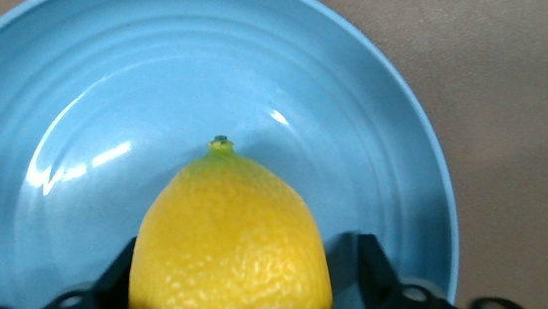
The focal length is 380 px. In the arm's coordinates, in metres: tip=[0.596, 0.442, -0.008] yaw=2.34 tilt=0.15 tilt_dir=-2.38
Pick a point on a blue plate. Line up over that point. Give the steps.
Blue plate: at (99, 85)
Going straight down, the gripper lands at: (255, 243)
Gap right in the picture ≈ -0.058 m
Gap up in the picture ≈ 0.067 m
Picture right, in the arm's axes = (cos(yaw), sin(yaw)) = (cos(2.34), sin(2.34)) = (-0.696, 0.718)
Picture up, in the arm's axes = (-sin(yaw), cos(yaw)) = (-0.718, -0.696)
Move = gap right × picture right + gap up × picture up = -0.058 × (-0.696, 0.718) + 0.067 × (-0.718, -0.696) = (-0.008, -0.088) m
Goal = tip + move = (0.596, 0.442) + (-0.008, -0.088) = (0.588, 0.354) m
Distance to move = √((-0.008)² + (-0.088)²) = 0.088 m
Lined up to begin with (within 0.02 m)? 0.088 ≥ 0.02, so no
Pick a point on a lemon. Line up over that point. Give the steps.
Lemon: at (229, 265)
Going straight down, the gripper lands at: (255, 243)
Gap right in the picture ≈ -0.002 m
Gap up in the picture ≈ 0.018 m (measured in the arm's xy plane; from this camera angle, the point appears below the landing spot)
Picture right, in the arm's axes = (cos(yaw), sin(yaw)) = (cos(2.34), sin(2.34)) = (-0.696, 0.718)
Picture up, in the arm's axes = (-sin(yaw), cos(yaw)) = (-0.718, -0.696)
Move = gap right × picture right + gap up × picture up = -0.002 × (-0.696, 0.718) + 0.018 × (-0.718, -0.696) = (-0.012, -0.014) m
Goal = tip + move = (0.596, 0.442) + (-0.012, -0.014) = (0.584, 0.428) m
Distance to move = √((-0.012)² + (-0.014)²) = 0.018 m
Lined up to begin with (within 0.02 m)? 0.018 < 0.02, so yes
